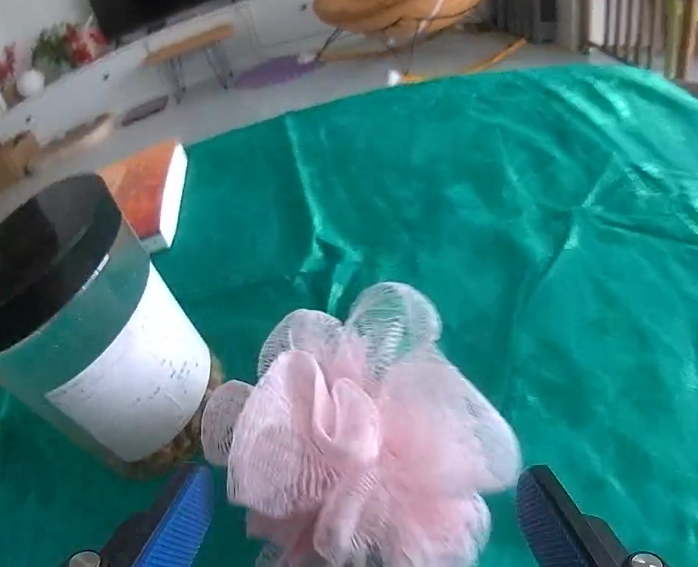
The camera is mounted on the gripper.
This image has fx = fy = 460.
closer to camera (the surface at <346, 253> vs the surface at <109, 230>) = the surface at <109, 230>
lens-to-surface at <515, 23> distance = 200.7 cm
the surface at <470, 270> range from camera = 24.7 cm
est. distance the surface at <109, 230> to the surface at <74, 137> = 266.2 cm
the surface at <74, 137> z-depth = 219.8 cm
range the surface at <346, 253> to the surface at <599, 259> = 14.9 cm
measured depth of the surface at <3, 164> = 207.6 cm
